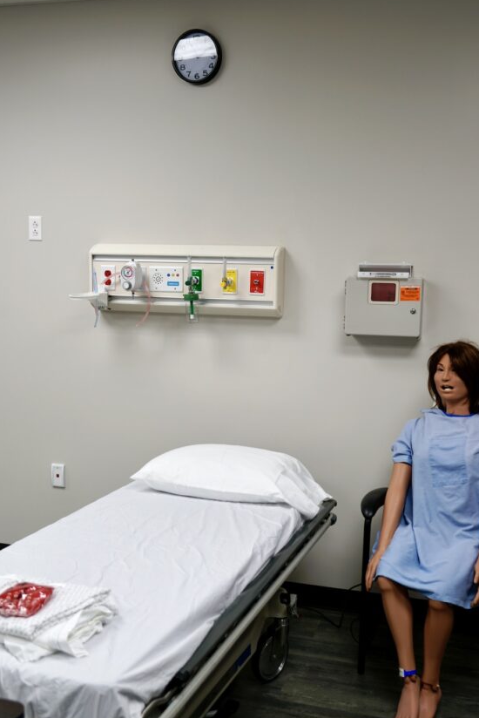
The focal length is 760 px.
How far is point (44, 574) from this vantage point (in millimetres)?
1980

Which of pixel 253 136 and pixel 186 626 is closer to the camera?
pixel 186 626

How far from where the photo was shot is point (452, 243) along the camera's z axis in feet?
9.72

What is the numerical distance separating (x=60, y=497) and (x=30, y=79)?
6.24 ft

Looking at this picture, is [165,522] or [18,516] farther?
[18,516]

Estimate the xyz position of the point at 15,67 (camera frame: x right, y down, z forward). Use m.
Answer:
(-1.00, -1.30, 3.47)

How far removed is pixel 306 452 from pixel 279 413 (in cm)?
20

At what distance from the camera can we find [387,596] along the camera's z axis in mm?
2484

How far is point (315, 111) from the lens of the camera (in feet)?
10.2

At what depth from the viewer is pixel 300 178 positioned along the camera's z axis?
3.13 metres

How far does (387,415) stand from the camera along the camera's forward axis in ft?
10.1

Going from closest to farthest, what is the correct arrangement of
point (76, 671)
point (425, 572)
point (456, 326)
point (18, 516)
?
point (76, 671), point (425, 572), point (456, 326), point (18, 516)

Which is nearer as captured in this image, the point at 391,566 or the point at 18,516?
the point at 391,566

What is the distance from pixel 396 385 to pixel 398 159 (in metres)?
0.89

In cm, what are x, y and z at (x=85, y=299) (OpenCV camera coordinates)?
(-68, -26, 341)

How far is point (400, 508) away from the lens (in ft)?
8.63

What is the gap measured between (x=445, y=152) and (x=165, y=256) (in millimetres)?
1200

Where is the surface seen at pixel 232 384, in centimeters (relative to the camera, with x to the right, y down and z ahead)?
(-3, 11, 327)

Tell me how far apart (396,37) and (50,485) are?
2451 mm

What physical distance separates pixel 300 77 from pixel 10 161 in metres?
1.37

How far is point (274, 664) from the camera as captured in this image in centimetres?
263

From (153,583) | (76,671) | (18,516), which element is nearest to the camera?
(76,671)

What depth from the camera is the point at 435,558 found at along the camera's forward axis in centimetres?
246
